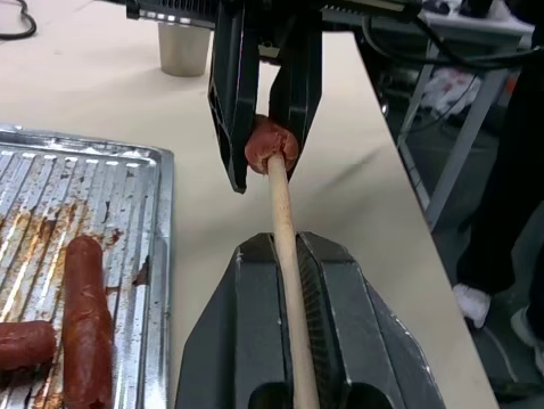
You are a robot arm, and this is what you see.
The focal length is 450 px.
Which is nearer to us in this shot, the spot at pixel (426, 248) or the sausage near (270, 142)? It's the sausage near (270, 142).
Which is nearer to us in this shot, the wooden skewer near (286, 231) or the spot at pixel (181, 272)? It's the wooden skewer near (286, 231).
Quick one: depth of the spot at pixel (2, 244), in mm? Looks like 205mm.
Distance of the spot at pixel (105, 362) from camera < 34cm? yes
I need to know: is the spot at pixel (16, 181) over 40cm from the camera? no
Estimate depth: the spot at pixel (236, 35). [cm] I'd estimate 15.7cm.
